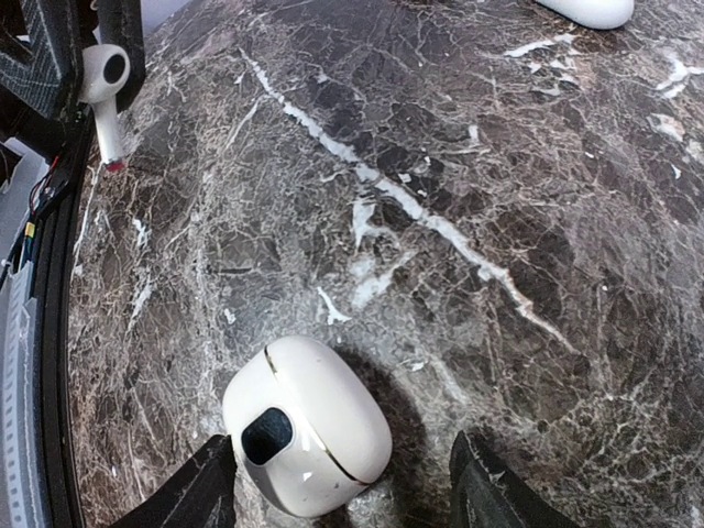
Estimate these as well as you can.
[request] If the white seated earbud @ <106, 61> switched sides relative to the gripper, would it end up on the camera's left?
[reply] no
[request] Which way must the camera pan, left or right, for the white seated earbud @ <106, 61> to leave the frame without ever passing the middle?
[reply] right
